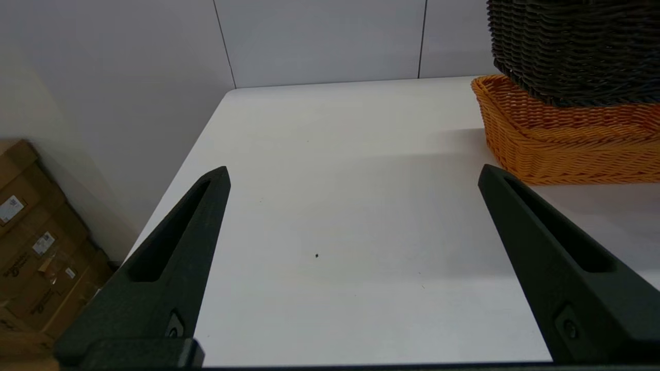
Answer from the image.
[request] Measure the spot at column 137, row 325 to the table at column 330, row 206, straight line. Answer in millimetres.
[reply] The distance of the spot at column 137, row 325 from the table at column 330, row 206 is about 362 mm.
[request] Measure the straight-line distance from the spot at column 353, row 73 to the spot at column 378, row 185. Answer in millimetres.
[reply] As the crow flies, the spot at column 353, row 73 to the spot at column 378, row 185 is 337 mm.
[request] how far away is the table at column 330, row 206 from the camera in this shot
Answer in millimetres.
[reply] The table at column 330, row 206 is at a depth of 423 mm.
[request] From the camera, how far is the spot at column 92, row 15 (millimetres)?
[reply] The depth of the spot at column 92, row 15 is 598 mm.
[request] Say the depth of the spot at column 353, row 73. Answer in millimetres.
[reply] The range from the camera to the spot at column 353, row 73 is 690 mm.
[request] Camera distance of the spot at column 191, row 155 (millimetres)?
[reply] The camera depth at the spot at column 191, row 155 is 522 mm.
